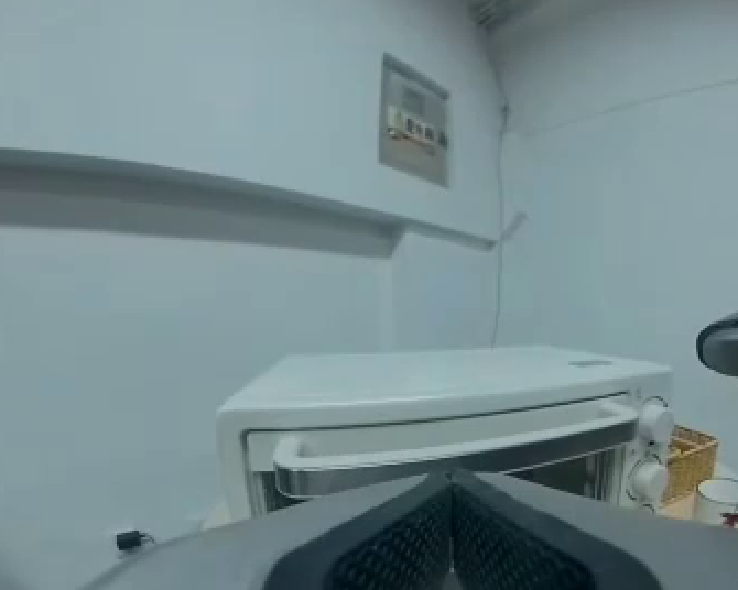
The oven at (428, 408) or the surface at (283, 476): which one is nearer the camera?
surface at (283, 476)
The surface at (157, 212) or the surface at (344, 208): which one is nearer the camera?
surface at (157, 212)
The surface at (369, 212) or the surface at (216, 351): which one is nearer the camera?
surface at (216, 351)
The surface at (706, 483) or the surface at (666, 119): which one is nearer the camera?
surface at (706, 483)
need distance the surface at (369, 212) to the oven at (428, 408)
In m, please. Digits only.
1.16
